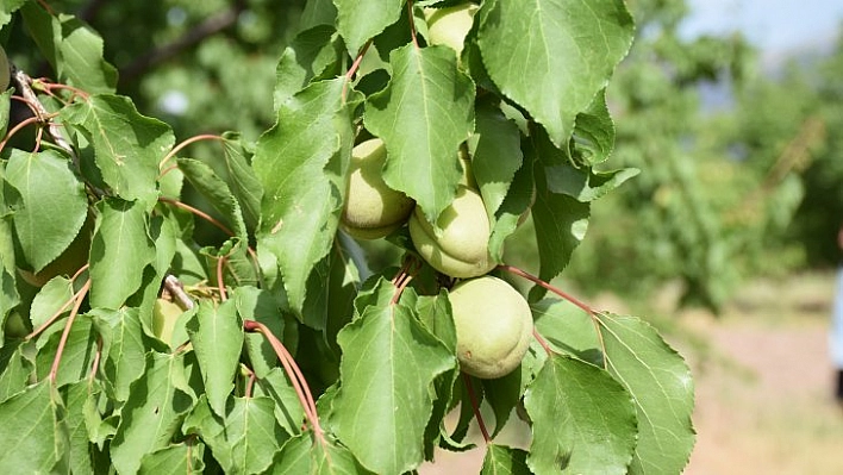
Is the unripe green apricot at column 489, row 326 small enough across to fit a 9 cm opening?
yes
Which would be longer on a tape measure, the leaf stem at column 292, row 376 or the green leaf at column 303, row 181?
the green leaf
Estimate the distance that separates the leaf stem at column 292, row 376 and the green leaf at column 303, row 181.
7.5 cm
